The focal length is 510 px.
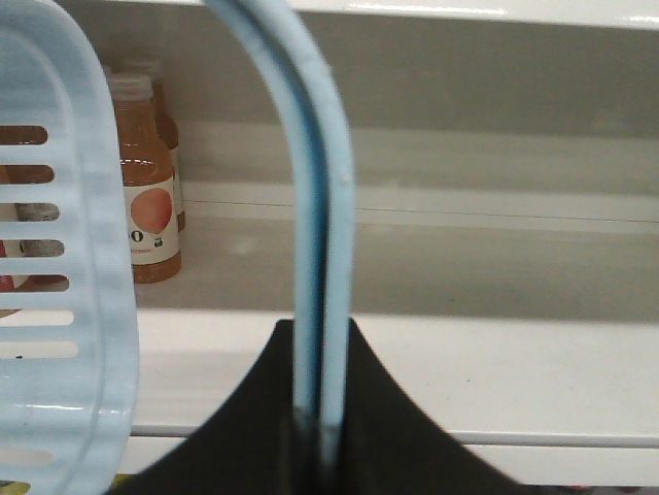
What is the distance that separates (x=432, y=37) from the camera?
56.0cm

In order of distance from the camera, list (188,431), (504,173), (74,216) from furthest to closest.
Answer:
(504,173) → (188,431) → (74,216)

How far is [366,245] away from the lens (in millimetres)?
585

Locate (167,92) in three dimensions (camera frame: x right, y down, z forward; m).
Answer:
(-0.164, -0.145, 0.560)

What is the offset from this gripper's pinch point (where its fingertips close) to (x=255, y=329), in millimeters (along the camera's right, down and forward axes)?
(-54, 61, 322)

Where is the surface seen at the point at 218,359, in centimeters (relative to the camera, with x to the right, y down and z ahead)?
(-7.8, 10.7, 40.5)

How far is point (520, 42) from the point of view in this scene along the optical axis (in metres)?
0.560

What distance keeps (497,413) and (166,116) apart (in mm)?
386

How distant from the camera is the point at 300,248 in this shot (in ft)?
0.304

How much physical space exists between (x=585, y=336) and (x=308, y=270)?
1.474 ft

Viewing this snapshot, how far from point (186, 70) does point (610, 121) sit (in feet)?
1.601

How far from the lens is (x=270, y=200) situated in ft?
2.055

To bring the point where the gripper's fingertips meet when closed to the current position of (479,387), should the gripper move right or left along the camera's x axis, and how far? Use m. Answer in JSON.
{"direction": "right", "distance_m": 0.124}

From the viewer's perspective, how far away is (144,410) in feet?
1.169

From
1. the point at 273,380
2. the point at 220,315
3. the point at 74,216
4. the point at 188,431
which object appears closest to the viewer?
the point at 273,380

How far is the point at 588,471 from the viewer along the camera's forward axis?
362 millimetres

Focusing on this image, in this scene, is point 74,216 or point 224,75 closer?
point 74,216

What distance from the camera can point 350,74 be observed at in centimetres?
58.5

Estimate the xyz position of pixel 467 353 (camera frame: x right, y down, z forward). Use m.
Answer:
(0.126, 0.108, 0.429)

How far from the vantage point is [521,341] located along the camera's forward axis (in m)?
0.446

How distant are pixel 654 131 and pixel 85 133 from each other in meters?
0.638

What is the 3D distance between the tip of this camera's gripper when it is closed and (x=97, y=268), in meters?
0.138

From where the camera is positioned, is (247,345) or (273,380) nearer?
(273,380)

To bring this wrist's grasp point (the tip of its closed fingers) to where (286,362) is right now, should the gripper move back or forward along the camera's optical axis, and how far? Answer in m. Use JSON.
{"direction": "back", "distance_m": 0.027}

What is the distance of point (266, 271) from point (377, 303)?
4.79 inches

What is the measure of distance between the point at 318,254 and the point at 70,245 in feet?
0.542

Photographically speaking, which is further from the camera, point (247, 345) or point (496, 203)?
point (496, 203)
